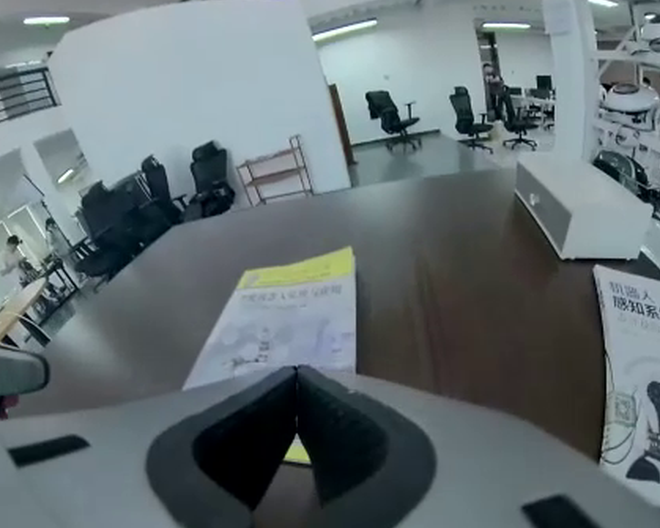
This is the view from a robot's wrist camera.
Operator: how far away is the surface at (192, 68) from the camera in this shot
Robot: Depth: 1.93 m.
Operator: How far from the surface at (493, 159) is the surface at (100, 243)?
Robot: Approximately 5.61 m.
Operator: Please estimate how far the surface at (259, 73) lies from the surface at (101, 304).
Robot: About 2.63 m, straight-line.
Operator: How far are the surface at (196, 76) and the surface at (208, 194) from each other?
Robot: 1.45 m
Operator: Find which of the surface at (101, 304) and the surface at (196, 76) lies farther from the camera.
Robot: The surface at (196, 76) is further.
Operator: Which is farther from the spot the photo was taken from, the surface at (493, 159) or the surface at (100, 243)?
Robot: Probably the surface at (493, 159).
